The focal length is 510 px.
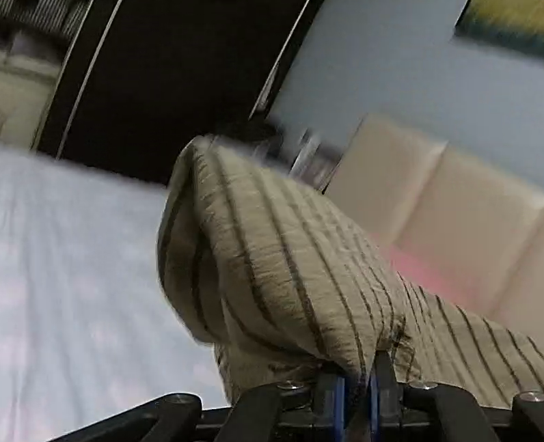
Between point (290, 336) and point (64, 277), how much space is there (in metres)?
0.672

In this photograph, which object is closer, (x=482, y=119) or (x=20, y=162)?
(x=20, y=162)

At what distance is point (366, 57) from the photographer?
204.2cm

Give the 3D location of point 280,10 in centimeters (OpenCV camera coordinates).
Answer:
(1.5, -108.6, 248.4)

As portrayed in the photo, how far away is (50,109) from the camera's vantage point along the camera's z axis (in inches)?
85.91

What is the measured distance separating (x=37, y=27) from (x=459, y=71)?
1.878 metres

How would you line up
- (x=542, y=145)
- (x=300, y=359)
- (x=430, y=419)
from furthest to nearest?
(x=542, y=145) > (x=300, y=359) > (x=430, y=419)

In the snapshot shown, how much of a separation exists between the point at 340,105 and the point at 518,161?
908 mm

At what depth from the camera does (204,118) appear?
8.301 feet

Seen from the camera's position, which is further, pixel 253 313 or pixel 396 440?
pixel 253 313

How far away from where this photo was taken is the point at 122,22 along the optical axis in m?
2.178

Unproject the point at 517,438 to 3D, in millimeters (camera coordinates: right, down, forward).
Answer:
(45, 41, 81)

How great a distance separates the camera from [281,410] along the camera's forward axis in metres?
0.096

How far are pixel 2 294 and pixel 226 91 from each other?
2.069 m

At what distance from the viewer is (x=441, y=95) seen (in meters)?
1.669

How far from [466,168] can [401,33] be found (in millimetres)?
800

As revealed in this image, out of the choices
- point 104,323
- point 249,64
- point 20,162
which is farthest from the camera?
point 249,64

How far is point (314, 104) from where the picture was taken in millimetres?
2264

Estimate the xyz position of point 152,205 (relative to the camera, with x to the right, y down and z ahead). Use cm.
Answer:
(-26.5, -3.5, 110.1)

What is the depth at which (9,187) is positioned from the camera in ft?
2.886

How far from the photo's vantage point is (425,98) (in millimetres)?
1727

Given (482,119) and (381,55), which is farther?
(381,55)

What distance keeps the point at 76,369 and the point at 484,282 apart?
1.016 metres
